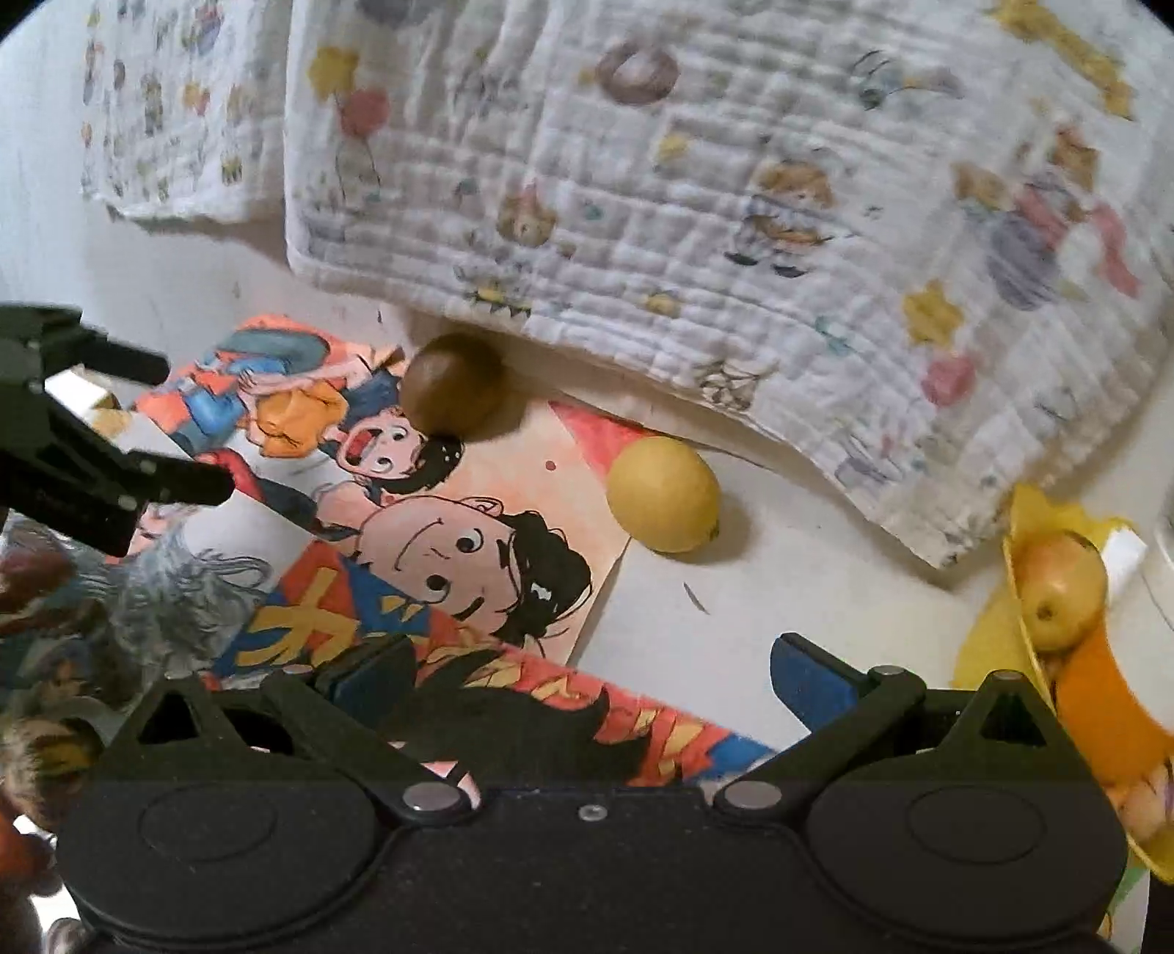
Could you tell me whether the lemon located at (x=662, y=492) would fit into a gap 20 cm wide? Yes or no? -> yes
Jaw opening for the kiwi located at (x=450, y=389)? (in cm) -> about 6.7 cm
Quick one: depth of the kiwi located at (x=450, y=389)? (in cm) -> about 30.8 cm
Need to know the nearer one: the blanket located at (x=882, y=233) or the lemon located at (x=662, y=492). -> the blanket
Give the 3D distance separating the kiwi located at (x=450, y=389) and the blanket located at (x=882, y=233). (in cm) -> about 24.2 cm
